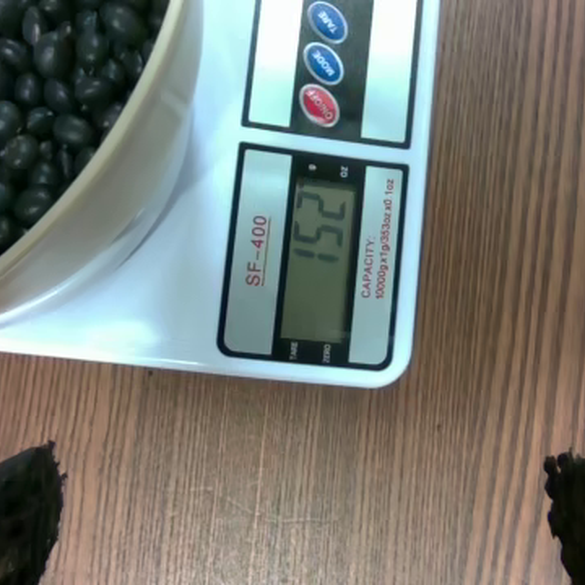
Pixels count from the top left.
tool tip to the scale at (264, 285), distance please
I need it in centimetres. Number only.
8.2
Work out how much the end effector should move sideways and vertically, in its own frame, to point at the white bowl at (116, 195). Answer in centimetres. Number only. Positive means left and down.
3.8, -4.5
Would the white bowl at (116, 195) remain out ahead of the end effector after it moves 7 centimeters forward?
no
